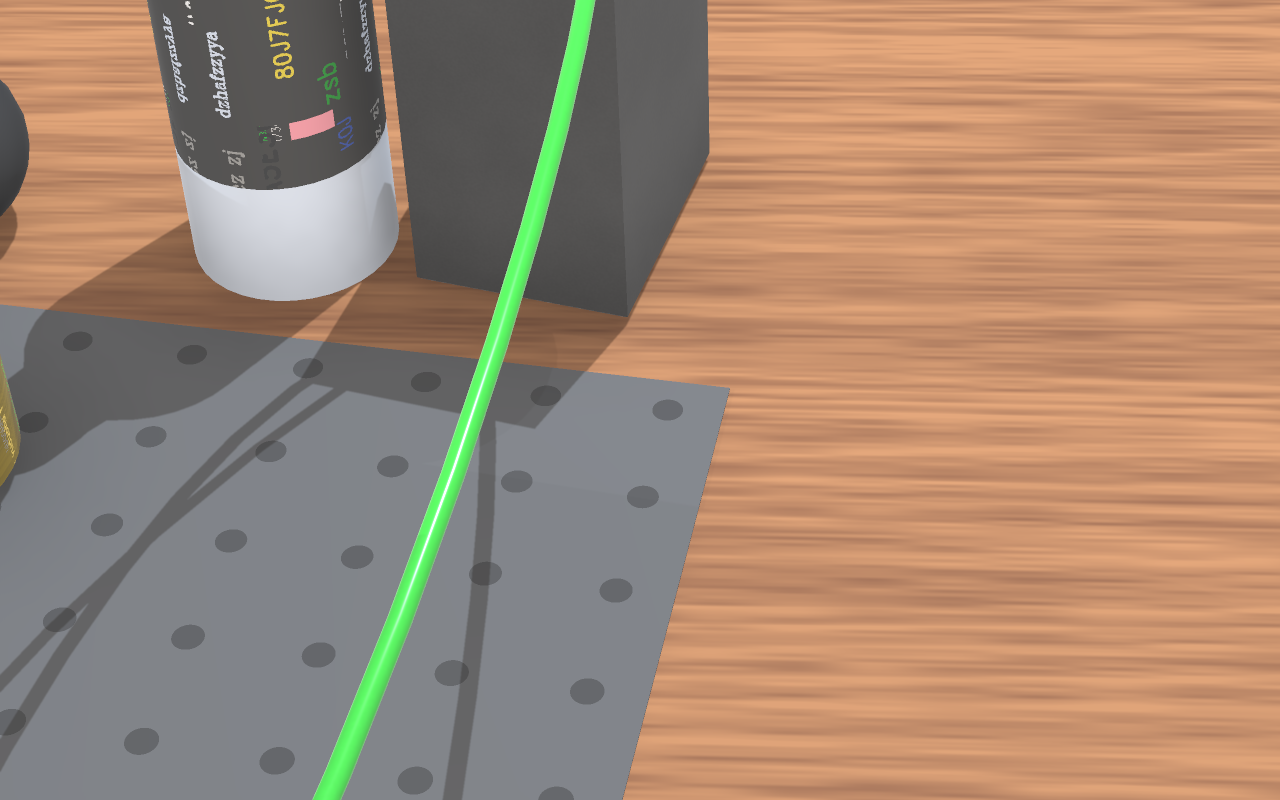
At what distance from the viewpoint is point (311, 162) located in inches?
27.23

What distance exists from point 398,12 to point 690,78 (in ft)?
0.329

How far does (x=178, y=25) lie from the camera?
2.183 feet

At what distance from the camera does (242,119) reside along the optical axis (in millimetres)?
679

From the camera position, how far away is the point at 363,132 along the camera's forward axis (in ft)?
2.296

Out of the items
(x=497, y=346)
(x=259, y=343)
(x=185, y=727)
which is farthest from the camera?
(x=259, y=343)

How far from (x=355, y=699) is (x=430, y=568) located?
26 millimetres

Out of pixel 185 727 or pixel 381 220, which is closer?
pixel 185 727

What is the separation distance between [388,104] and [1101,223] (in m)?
0.223

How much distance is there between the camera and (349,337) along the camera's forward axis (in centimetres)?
70.9

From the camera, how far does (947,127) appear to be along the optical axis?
2.538 ft

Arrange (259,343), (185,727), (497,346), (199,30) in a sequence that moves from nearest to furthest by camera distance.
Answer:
(497,346), (185,727), (199,30), (259,343)

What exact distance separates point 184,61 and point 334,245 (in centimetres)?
7.1

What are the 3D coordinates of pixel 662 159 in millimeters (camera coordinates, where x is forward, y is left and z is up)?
(712, -6, 68)

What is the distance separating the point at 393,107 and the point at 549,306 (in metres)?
0.110

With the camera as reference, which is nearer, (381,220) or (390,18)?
(390,18)

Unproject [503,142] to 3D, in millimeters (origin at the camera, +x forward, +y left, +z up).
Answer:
(680, 37, 69)

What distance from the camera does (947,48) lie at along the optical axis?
804mm

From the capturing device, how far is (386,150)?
719 millimetres

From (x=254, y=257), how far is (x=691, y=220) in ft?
0.420

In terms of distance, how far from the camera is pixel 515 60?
26.00 inches

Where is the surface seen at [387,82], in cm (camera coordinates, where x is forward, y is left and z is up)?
(80.0, 8.0, 10.0)
